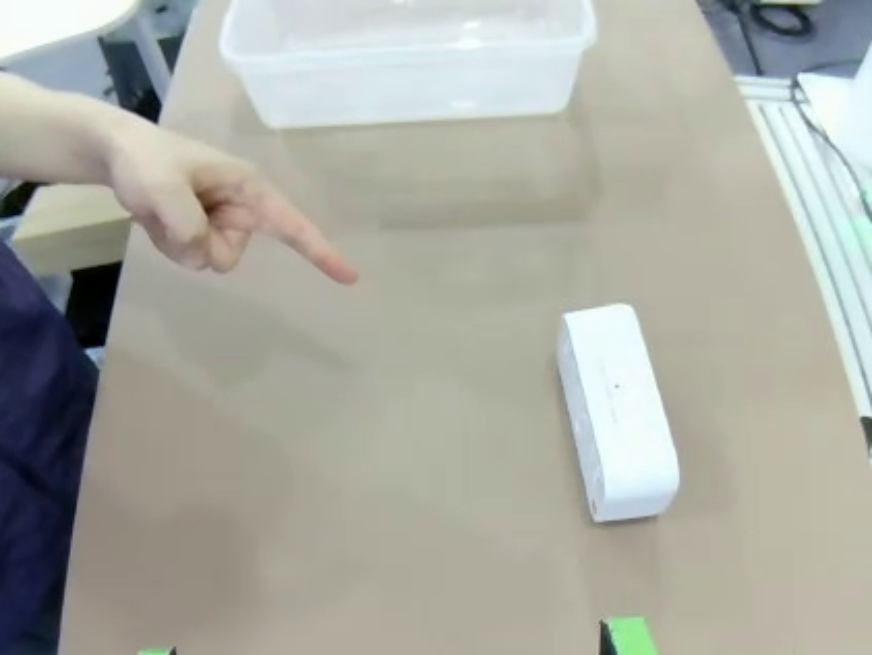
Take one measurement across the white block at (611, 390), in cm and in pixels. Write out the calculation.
Actual size ≈ 13.9 cm
Opposite edges: (594, 309), (640, 518)
Size in the image = √((640 - 594)² + (518 - 309)²) = 214 px
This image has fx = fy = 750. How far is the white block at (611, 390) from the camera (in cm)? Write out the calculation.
Distance = focal length × actual size / size in the image = 750 × 13.9 / 214 = 48.7 cm
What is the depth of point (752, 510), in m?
0.482
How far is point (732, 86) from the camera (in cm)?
65.9
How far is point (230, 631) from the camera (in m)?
0.482
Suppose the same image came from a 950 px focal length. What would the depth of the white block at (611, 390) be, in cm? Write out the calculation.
Distance = focal length × actual size / size in the image = 950 × 13.9 / 214 = 61.7 cm
